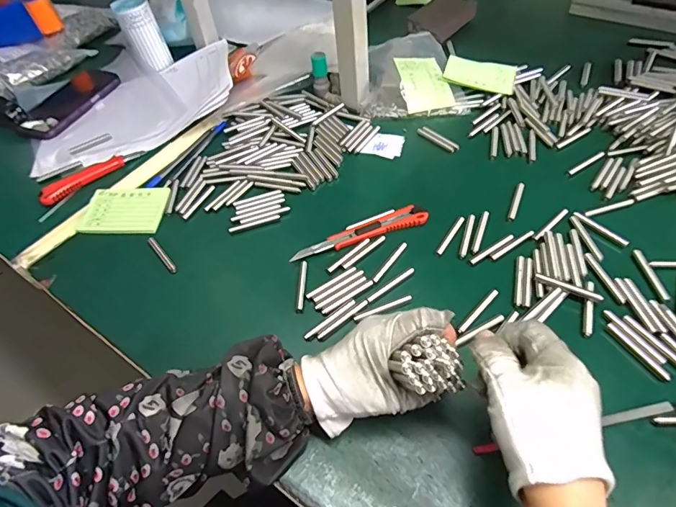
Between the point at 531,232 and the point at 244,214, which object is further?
the point at 244,214

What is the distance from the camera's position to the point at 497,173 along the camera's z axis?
0.53m

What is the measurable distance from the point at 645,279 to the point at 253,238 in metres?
0.40

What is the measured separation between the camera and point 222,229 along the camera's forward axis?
50.3 centimetres

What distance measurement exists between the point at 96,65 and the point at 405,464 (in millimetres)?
865

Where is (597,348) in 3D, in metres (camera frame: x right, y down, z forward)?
(0.225, 0.083, 0.382)

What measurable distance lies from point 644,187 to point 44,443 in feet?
1.97

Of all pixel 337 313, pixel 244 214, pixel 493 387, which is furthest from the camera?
pixel 244 214

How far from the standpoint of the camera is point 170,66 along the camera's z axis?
0.76m

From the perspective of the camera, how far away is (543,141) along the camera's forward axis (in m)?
0.56

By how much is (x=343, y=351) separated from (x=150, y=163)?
16.92 inches

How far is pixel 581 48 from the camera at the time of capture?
2.295ft

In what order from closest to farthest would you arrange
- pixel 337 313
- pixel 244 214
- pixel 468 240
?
pixel 337 313 → pixel 468 240 → pixel 244 214

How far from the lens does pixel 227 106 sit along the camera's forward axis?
25.42 inches

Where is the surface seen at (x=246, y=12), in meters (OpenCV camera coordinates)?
(-0.183, -0.482, 0.879)

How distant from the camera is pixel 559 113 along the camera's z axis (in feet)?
1.92

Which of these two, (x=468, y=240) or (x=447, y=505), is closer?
(x=447, y=505)

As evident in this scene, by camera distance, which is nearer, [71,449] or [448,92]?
[71,449]

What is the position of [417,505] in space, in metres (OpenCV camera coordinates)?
(0.057, 0.182, 0.318)

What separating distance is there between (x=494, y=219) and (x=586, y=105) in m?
0.25

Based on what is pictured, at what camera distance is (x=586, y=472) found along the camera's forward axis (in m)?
0.22

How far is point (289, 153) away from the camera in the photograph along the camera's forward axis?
572mm

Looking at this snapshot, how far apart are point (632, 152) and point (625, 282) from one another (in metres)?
0.20
